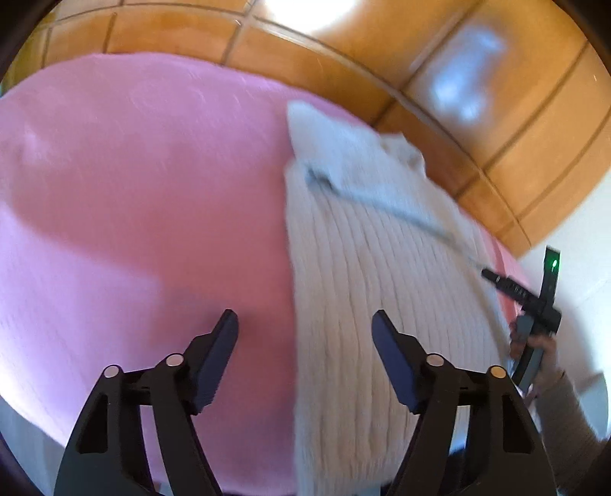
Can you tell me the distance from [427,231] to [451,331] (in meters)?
0.143

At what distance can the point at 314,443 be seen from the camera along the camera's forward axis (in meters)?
0.102

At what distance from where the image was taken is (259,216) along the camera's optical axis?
17.8 centimetres

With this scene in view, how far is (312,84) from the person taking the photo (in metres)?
0.428

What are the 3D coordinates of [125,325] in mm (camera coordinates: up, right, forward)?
(-37, -94, 91)

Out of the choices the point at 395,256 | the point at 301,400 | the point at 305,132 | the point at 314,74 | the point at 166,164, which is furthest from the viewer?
the point at 314,74

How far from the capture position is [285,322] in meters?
0.140

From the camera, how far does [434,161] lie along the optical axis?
57.1cm

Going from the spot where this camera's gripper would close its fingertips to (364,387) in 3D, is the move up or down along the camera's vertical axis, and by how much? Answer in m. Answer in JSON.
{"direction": "down", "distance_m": 0.055}

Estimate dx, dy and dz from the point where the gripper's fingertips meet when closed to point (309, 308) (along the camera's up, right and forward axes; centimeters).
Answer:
(-0.1, 0.2, 2.3)

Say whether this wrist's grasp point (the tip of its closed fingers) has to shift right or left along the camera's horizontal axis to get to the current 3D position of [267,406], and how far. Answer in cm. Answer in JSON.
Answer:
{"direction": "left", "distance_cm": 2.1}

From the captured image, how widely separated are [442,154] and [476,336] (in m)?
0.534

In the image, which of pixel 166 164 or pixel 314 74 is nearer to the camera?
pixel 166 164

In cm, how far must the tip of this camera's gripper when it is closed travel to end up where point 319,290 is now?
3.7

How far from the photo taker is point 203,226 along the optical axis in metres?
0.148

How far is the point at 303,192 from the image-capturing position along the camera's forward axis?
21.2 cm

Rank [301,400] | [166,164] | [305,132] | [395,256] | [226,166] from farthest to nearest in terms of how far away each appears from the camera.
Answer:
[305,132] → [395,256] → [226,166] → [166,164] → [301,400]

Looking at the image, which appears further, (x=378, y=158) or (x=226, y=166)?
(x=378, y=158)

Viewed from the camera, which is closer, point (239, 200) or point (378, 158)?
point (239, 200)

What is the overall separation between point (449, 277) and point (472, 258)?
0.153m

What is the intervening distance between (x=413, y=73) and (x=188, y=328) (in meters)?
0.616

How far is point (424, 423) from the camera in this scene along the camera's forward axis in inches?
1.82

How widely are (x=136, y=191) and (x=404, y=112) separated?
58.3 cm

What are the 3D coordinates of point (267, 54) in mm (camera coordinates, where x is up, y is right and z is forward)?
(430, -82, 364)

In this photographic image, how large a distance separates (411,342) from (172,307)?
0.119 meters

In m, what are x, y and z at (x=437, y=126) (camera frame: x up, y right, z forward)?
(0.338, 0.346, 0.481)

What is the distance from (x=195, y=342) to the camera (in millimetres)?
82
